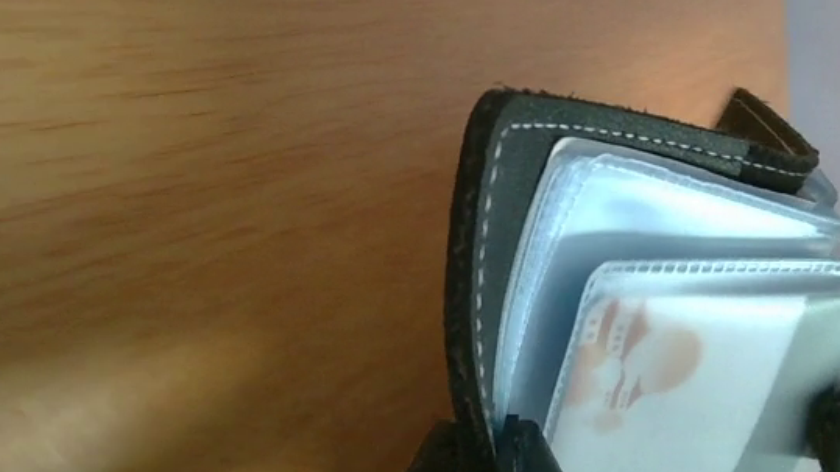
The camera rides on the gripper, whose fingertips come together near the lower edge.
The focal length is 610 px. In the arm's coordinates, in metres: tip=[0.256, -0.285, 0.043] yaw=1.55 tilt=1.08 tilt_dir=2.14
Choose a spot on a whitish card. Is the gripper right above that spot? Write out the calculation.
Whitish card: at (688, 407)
Spot straight below the gripper: (318, 419)
Gap right in the image ≈ 0.019 m
Gap up in the image ≈ 0.007 m
Image right, in the arm's axes = (cos(yaw), sin(yaw)) = (cos(1.55), sin(1.55)) = (0.021, 1.000)
Image up, in the arm's axes = (-sin(yaw), cos(yaw)) = (-1.000, 0.021)
Move = gap right × image right + gap up × image up = 0.019 × (0.021, 1.000) + 0.007 × (-1.000, 0.021) = (-0.007, 0.019) m
New position = tip + move = (0.256, -0.285) + (-0.007, 0.019) = (0.249, -0.266) m
Distance to move = √((-0.007)² + 0.019²) = 0.02025 m
Lined up (within 0.02 m)? 0.02025 ≥ 0.02, so no
